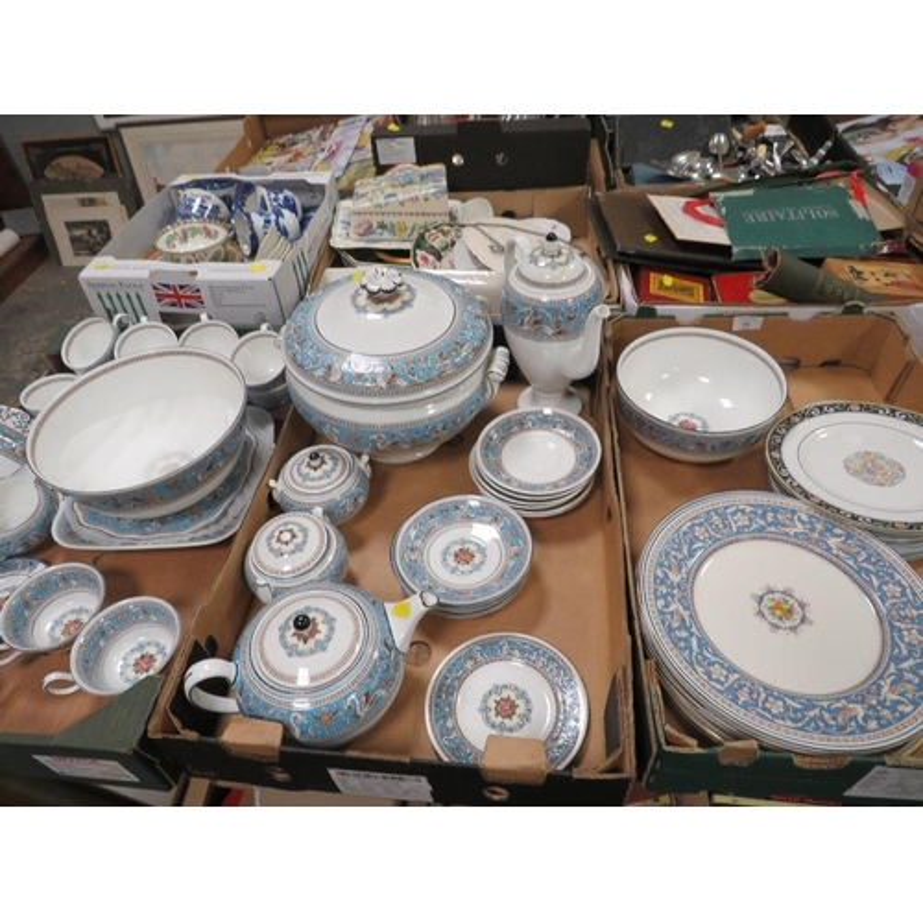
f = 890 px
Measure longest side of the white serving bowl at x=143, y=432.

25.5 cm.

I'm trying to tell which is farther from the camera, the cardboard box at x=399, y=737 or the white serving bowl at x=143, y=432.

That would be the white serving bowl.

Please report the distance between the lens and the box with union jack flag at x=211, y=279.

The camera is 110.2 cm from the box with union jack flag at x=211, y=279.

